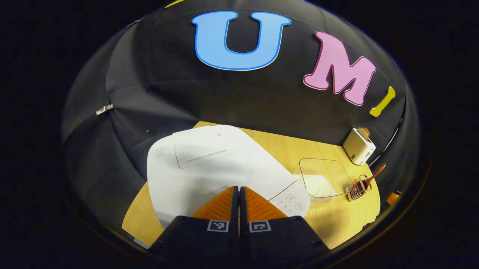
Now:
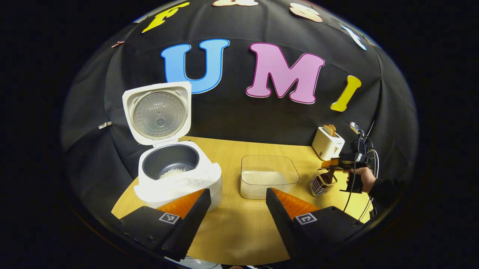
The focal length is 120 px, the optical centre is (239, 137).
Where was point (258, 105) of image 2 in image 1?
[309, 96]
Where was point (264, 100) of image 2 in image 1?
[318, 92]
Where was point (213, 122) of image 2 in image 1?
[252, 110]
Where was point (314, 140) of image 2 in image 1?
[346, 141]
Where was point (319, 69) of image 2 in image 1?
[372, 74]
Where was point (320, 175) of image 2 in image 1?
[361, 181]
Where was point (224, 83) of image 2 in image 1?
[277, 65]
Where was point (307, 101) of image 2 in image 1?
[357, 103]
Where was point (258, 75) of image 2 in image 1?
[320, 64]
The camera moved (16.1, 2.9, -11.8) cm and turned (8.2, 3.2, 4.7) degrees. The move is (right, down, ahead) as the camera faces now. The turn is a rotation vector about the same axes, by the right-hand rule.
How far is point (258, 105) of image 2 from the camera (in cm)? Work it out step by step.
Match in image 1: (309, 96)
Lens distortion: too large to triangulate
Estimated depth ≈ 54.8 cm
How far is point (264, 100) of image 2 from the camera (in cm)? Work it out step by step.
Match in image 1: (318, 92)
Lens distortion: too large to triangulate
Estimated depth ≈ 52.6 cm
